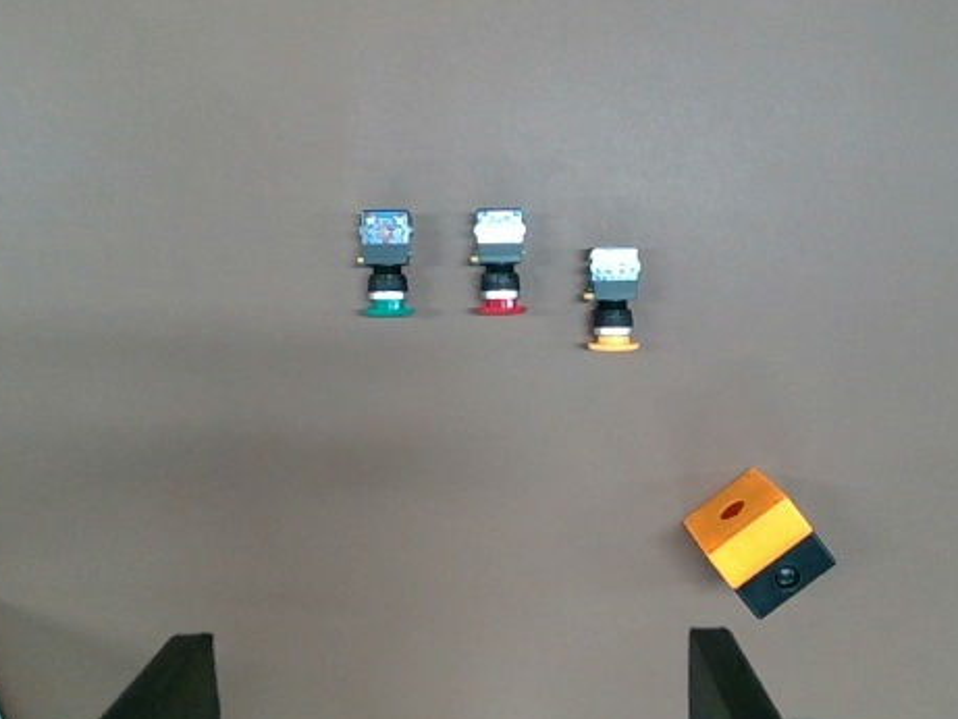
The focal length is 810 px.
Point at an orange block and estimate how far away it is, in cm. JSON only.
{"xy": [747, 524], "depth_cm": 57.5}
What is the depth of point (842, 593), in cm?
65.7
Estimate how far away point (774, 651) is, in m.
0.664
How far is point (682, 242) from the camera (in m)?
0.610
